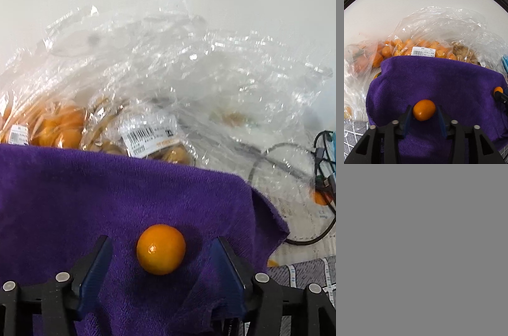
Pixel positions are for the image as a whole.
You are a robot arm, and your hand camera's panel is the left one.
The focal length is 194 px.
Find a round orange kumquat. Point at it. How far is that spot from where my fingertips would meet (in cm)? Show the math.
Where the fingertips would meet: at (163, 242), depth: about 12.9 cm
Round orange kumquat: at (161, 249), depth: about 11.6 cm
Ahead = object depth - fingertip depth = 11.6 - 12.9 = -1.3 cm
Right of the fingertips: about -0.2 cm
Down from the fingertips: about 0.1 cm
Total distance = sqrt(ahead^2 + right^2 + down^2) = sqrt((-1.3)^2 + (-0.2)^2 + 0.1^2) = 1.3 cm
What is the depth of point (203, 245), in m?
0.139
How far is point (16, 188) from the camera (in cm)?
17.3
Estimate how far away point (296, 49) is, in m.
0.114
